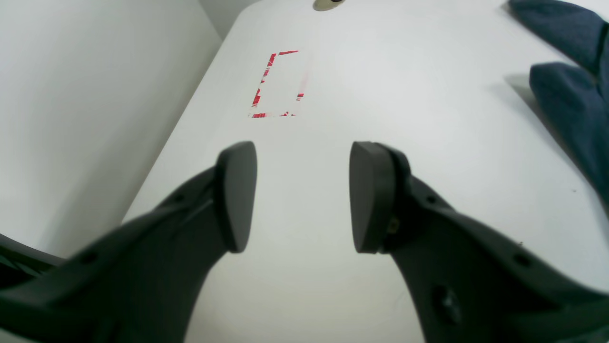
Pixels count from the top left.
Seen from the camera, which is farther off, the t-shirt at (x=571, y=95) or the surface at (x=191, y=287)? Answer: The t-shirt at (x=571, y=95) is further.
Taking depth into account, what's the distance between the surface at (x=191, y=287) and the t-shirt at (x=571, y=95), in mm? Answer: Straight line: 339 mm.
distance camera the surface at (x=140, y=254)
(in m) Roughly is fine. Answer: The depth is 0.06 m.
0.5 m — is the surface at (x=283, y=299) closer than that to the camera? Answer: yes
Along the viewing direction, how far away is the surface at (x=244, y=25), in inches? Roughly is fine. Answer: Its depth is about 24 in.
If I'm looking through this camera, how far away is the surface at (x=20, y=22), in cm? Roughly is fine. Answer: Roughly 45 cm from the viewpoint.
